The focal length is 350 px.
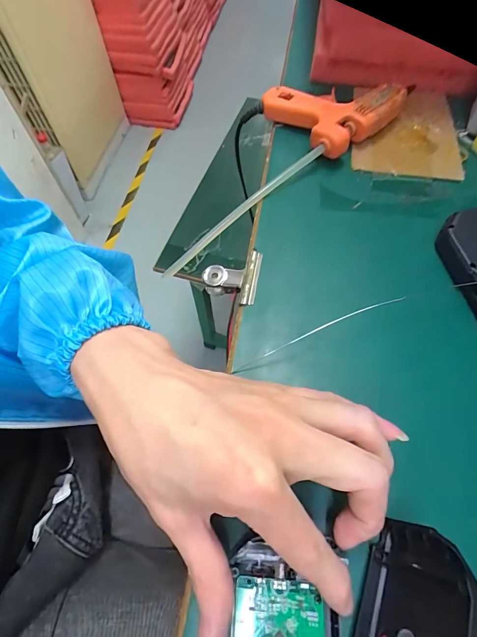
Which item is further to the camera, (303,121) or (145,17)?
(145,17)

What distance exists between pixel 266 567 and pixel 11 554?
0.864 ft

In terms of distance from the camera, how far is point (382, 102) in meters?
0.33

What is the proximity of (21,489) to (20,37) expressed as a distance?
1.13m

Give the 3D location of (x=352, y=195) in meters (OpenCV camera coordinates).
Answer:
(0.104, -0.112, 0.316)

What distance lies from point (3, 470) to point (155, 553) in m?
0.17

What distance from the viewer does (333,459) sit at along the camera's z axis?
0.16m

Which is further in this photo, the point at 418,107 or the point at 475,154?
the point at 418,107

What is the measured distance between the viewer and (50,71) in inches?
38.68

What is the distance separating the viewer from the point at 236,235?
661mm

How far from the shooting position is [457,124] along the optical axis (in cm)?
36.4

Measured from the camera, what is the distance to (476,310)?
0.25 metres

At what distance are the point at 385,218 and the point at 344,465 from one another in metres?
0.23

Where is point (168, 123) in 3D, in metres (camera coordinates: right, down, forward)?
(-0.346, -0.966, 1.724)

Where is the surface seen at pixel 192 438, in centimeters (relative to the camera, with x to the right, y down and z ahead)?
(-2.0, 5.2, 15.1)

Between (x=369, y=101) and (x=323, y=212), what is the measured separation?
0.13m

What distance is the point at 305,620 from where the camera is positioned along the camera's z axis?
0.553 ft

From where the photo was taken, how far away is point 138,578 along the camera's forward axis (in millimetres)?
312

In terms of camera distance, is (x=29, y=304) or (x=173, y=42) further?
(x=173, y=42)

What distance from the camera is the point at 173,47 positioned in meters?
1.59

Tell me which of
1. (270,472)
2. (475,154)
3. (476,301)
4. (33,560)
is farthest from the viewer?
(475,154)

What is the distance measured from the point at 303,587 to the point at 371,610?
3.6 cm

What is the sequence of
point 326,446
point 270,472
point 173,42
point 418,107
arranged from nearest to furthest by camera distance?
point 270,472 < point 326,446 < point 418,107 < point 173,42
